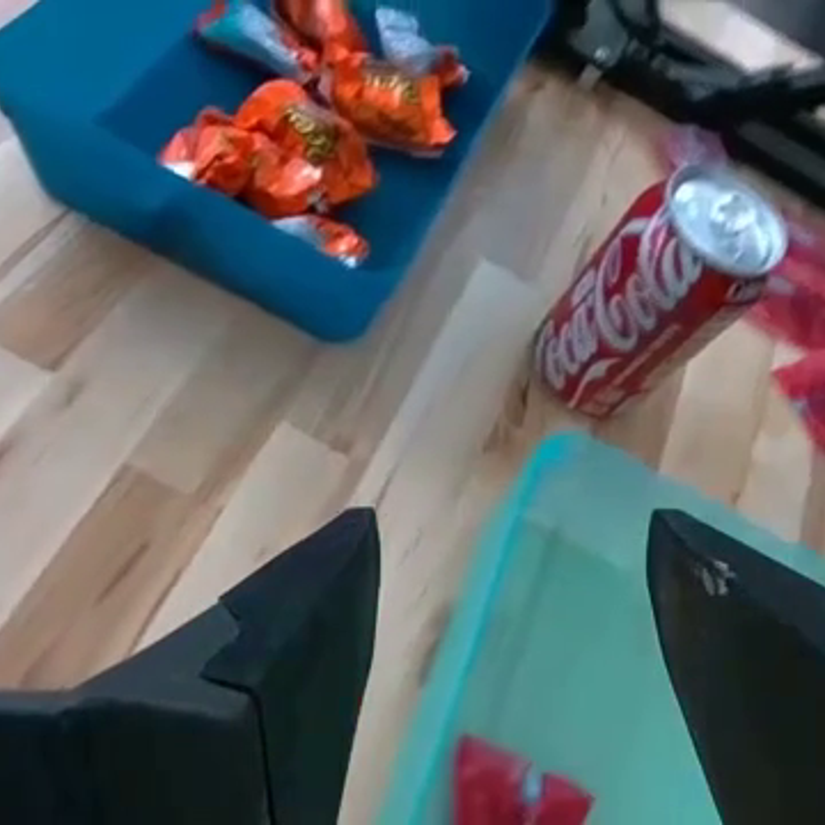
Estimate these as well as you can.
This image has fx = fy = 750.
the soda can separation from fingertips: 20.9 cm
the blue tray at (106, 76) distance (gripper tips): 36.6 cm
